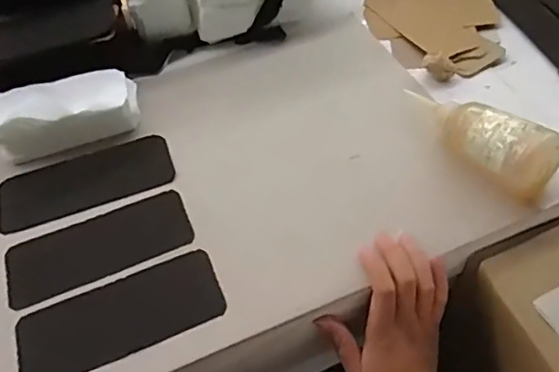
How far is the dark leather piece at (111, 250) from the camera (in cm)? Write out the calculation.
Edge pixels: (7, 282), (186, 214)
True size ≈ 18.0 cm
Apparent size = √((186 - 7)² + (282 - 214)²) = 191 px
Focal length ≈ 540 px
Depth = focal length × true size / apparent size = 540 × 18.0 / 191 = 50.9 cm
